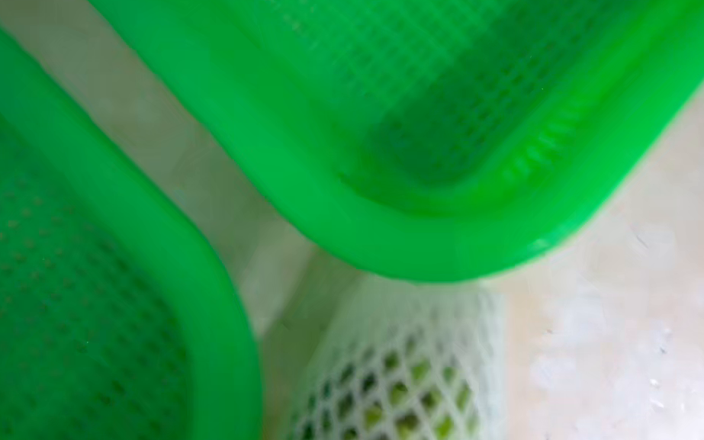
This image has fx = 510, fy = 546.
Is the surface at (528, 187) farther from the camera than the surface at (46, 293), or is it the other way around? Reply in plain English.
The surface at (46, 293).

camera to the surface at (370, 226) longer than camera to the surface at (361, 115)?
Nope

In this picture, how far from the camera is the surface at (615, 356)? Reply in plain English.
The surface at (615, 356) sits about 9 in away.

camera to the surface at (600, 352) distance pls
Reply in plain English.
The camera is 9 in from the surface at (600, 352).

